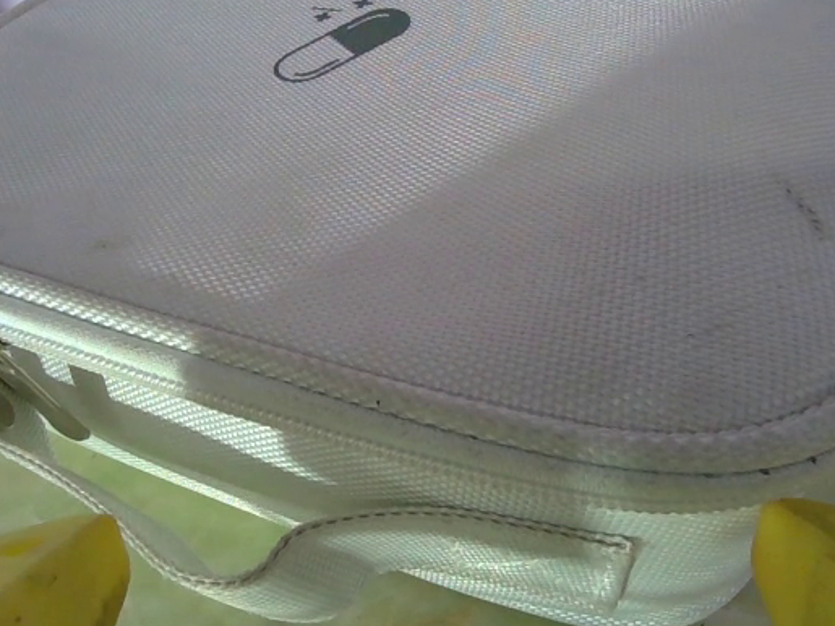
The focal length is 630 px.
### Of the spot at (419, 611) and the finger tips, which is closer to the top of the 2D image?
the finger tips

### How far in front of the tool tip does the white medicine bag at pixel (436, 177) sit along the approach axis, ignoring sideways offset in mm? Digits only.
49

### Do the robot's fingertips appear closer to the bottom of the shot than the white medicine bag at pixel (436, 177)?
yes

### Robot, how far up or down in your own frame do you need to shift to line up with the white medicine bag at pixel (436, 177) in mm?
41 up

